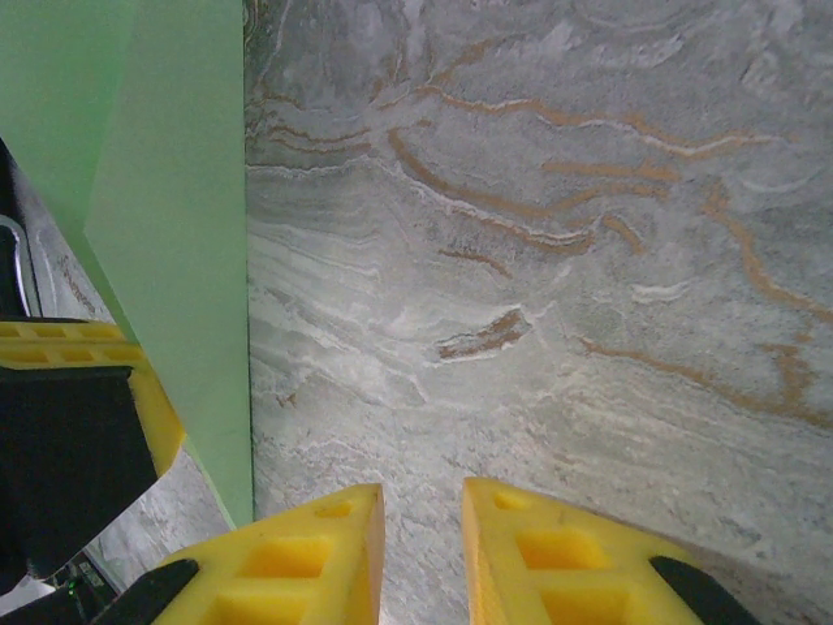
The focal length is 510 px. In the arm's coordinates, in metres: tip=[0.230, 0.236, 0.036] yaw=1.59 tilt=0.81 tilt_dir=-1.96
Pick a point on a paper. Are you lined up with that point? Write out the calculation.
Paper: at (169, 235)
Spot straight below the gripper: (492, 467)
Offset right in the image ≈ -0.096 m
Offset up in the image ≈ 0.051 m
Image right, in the arm's axes = (cos(yaw), sin(yaw)) = (cos(1.59), sin(1.59)) = (-0.019, 1.000)
Image up, in the arm's axes = (-sin(yaw), cos(yaw)) = (-1.000, -0.019)
Move = offset right · image right + offset up · image up = -0.096 · (-0.019, 1.000) + 0.051 · (-1.000, -0.019) = (-0.049, -0.097) m
Goal = tip + move = (0.230, 0.236) + (-0.049, -0.097) = (0.181, 0.139) m
Distance to move = √((-0.049)² + (-0.097)²) = 0.109 m
Lined up (within 0.02 m)? 0.109 ≥ 0.02, so no
